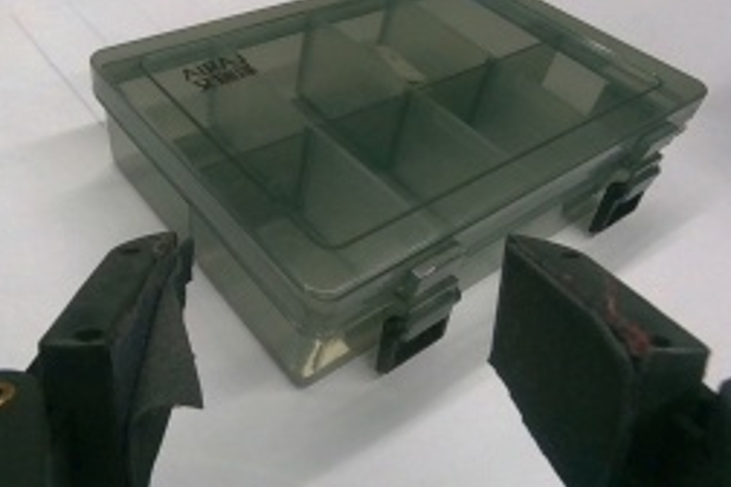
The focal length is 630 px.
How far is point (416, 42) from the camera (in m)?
0.29
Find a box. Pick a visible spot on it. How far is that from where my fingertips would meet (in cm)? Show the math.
Where the fingertips would meet: pixel (332, 294), depth ≈ 11.4 cm
Box: pixel (361, 128), depth ≈ 23.2 cm
Ahead = object depth - fingertip depth = 23.2 - 11.4 = 11.8 cm
Right of the fingertips ≈ 2.0 cm
Down from the fingertips ≈ -5.3 cm
Distance = sqrt(ahead^2 + right^2 + down^2) = sqrt(11.8^2 + 2.0^2 + (-5.3)^2) = 13.1 cm
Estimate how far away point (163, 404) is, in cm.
8.7
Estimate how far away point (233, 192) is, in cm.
18.1
